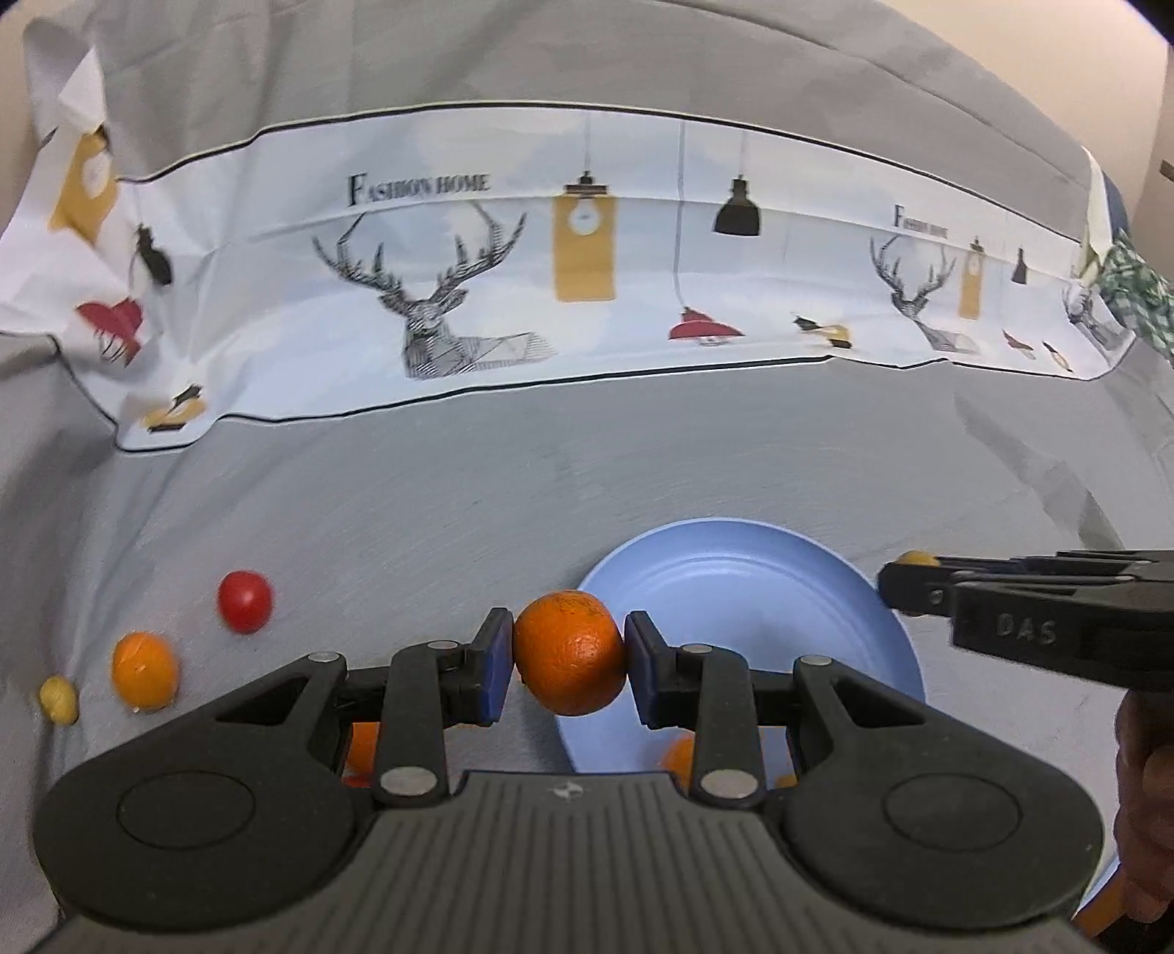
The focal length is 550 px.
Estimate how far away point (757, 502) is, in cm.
35.6
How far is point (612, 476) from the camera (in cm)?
36.0
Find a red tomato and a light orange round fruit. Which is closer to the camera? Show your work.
Red tomato: pixel (246, 594), depth ~ 24.1 cm
Light orange round fruit: pixel (569, 647), depth ~ 13.7 cm
Depths: 13.7 < 24.1
Closer to the camera: light orange round fruit
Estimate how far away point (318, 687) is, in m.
0.081
